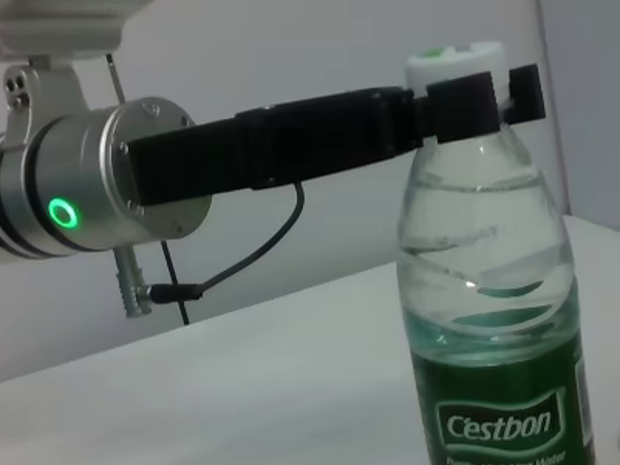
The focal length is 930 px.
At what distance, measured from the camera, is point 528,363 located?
30.4 centimetres

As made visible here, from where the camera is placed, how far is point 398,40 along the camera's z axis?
0.775 meters

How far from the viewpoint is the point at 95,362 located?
73.9 cm

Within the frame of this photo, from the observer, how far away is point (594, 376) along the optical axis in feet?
1.766

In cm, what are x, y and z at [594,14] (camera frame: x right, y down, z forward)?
(21.7, -16.6, 71.5)

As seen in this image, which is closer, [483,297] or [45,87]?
[483,297]

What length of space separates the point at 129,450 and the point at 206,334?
174 millimetres

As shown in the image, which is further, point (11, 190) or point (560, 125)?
point (560, 125)

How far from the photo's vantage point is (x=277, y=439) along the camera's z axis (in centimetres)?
54.9

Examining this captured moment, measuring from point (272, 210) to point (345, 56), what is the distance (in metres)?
0.141

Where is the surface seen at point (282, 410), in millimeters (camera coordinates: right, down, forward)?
(-18, 112, 586)

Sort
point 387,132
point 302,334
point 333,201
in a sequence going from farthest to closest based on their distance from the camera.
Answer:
point 333,201
point 302,334
point 387,132

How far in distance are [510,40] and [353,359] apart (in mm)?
329

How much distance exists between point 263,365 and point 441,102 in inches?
15.87

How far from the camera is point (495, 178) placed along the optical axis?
0.963 feet

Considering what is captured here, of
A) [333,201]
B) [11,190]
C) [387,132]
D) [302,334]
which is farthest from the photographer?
[333,201]

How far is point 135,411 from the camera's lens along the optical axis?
2.076ft

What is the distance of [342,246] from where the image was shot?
0.815m

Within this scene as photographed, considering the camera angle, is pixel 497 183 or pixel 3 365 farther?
pixel 3 365

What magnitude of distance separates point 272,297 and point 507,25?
306 mm

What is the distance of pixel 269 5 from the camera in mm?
746

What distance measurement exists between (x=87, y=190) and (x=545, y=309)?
0.162 meters

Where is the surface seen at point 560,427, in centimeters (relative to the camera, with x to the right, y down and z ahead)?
(8.6, 6.7, 31.5)
